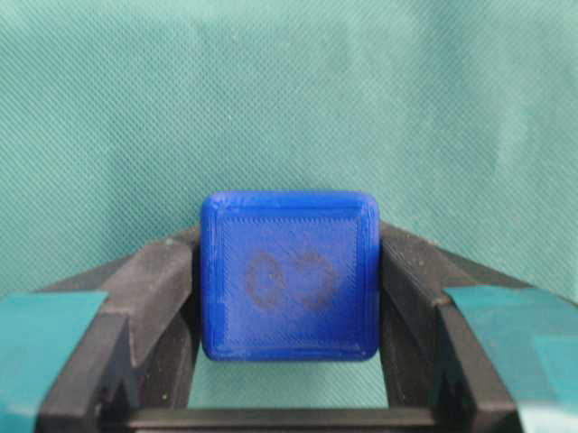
**Between the blue block at pixel [289, 275] and pixel [552, 125], how much farther out is the latter?**
4.3 cm.

**Is the camera closer to pixel [396, 320] than to pixel [135, 198]?**
Yes.

**Range to pixel [32, 43]?**
16.9 cm.

**Are the camera and pixel [228, 120] separated by more than 8.5 cm?**
Yes.

**What is the distance between the camera and pixel [563, 182]?**
17.2 cm.

**How much is the distance from the blue block at pixel [289, 275] to pixel [135, 198]?**
6.7 cm.

